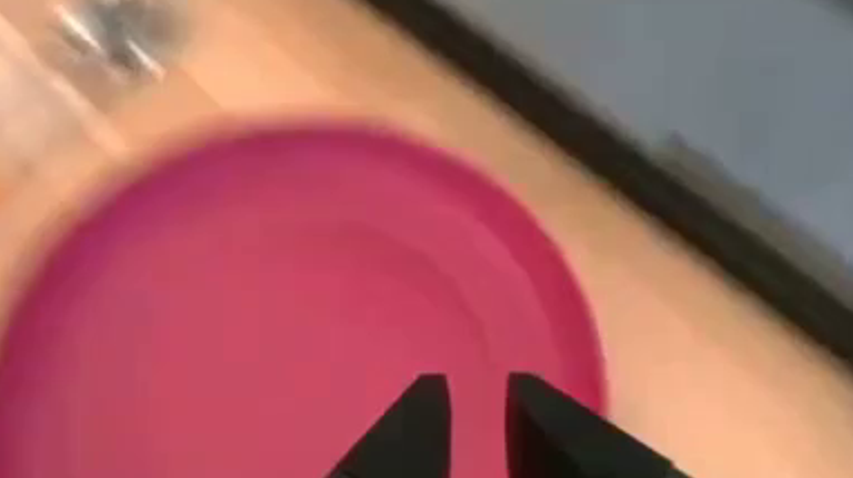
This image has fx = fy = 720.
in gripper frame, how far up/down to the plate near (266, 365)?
Down 8.0cm.
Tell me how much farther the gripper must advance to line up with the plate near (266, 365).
18.8cm.
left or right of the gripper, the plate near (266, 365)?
Left.
